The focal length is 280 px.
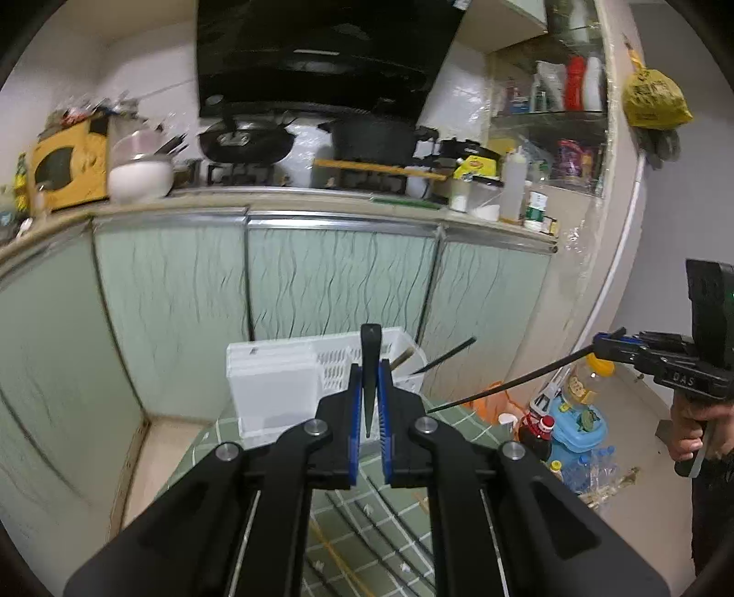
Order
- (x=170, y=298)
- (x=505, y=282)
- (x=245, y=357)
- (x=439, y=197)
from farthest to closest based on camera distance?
1. (x=439, y=197)
2. (x=505, y=282)
3. (x=170, y=298)
4. (x=245, y=357)

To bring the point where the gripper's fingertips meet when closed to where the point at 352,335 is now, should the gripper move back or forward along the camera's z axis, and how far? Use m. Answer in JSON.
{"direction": "forward", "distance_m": 0.250}

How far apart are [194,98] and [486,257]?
4.156 ft

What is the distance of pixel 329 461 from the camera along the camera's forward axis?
6.9cm

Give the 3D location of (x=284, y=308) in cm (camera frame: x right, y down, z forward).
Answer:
(-20.0, 0.9, 66.4)

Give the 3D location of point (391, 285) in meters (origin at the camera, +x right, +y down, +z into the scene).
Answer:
(0.061, -0.048, 0.696)

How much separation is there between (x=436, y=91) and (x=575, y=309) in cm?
105.6

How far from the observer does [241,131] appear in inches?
23.15

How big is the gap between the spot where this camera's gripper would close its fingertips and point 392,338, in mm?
284

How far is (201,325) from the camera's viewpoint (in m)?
0.628

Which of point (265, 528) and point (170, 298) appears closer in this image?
point (265, 528)

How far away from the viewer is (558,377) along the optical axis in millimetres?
752

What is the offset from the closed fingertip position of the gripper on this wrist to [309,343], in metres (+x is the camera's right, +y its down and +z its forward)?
(-0.071, 0.014, 0.215)

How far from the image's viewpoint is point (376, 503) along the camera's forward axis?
0.322m

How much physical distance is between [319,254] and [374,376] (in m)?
0.544

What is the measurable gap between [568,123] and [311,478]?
114.5 centimetres

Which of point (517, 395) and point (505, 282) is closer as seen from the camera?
point (505, 282)

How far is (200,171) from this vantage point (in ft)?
2.755

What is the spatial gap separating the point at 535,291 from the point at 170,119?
5.161 feet

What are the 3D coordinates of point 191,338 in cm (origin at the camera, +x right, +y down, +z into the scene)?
(-46.1, 8.8, 63.6)

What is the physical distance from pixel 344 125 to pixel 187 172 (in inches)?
20.62

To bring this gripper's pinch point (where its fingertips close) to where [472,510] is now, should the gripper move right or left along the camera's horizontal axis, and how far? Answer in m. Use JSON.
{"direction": "right", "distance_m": 0.024}

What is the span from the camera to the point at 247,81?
73.1cm

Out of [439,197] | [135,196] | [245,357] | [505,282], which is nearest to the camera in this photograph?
[245,357]

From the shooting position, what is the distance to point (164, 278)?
55.2 cm

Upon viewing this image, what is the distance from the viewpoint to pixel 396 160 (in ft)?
2.554
